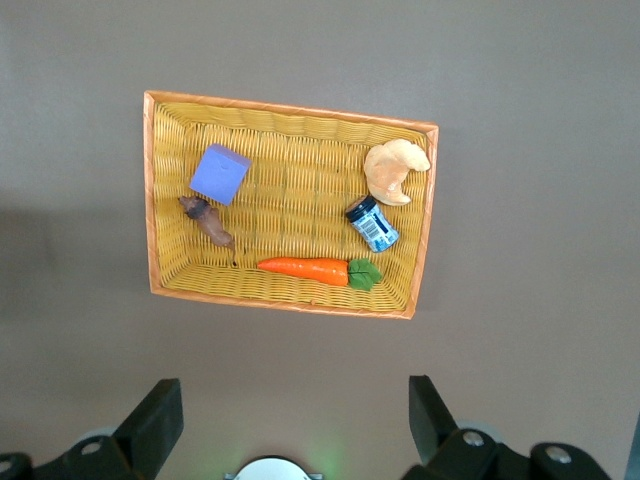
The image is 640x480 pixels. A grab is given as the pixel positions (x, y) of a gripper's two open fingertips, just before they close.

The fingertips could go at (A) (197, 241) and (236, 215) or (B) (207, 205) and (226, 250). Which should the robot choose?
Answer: A

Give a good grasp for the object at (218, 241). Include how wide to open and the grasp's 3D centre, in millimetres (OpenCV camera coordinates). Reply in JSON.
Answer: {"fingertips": [[195, 229], [225, 211]], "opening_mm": 52, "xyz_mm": [-163, -31, 564]}

